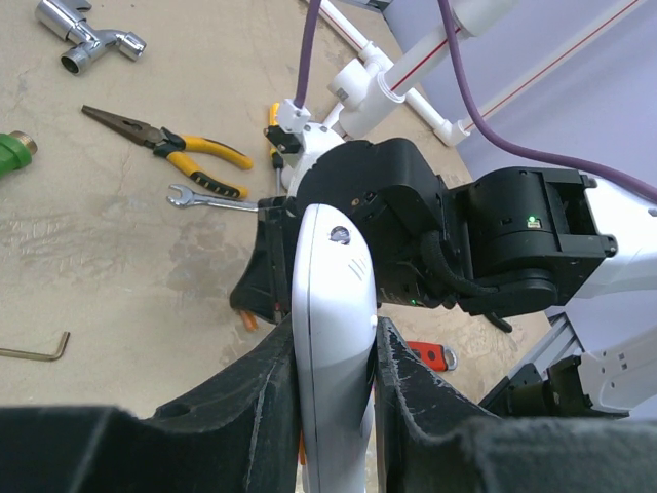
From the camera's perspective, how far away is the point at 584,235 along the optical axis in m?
0.230

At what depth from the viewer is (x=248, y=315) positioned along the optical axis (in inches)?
16.53

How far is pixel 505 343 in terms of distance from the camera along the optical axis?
25.98 inches

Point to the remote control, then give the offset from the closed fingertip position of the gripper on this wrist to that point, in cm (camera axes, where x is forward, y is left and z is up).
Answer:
[334,308], offset (-5.0, 0.3, 1.2)

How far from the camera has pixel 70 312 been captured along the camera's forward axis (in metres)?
0.341

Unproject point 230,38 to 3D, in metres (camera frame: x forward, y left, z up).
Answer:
(0.582, 0.125, 0.269)

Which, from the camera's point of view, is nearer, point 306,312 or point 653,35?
point 306,312

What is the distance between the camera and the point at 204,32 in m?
0.559

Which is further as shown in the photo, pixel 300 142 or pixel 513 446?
pixel 300 142

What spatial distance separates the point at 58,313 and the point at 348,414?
29.9 cm

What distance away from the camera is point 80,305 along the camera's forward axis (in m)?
0.347

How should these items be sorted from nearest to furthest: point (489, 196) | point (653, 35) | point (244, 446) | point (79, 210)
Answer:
1. point (244, 446)
2. point (489, 196)
3. point (79, 210)
4. point (653, 35)

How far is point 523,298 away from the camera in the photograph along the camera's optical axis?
0.232m

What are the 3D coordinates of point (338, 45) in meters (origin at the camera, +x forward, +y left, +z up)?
(0.738, -0.018, 0.335)

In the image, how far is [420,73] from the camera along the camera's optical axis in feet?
1.191

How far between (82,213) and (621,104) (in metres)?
0.761

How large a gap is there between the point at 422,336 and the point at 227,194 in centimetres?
29.4

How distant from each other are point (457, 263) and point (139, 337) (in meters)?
0.258
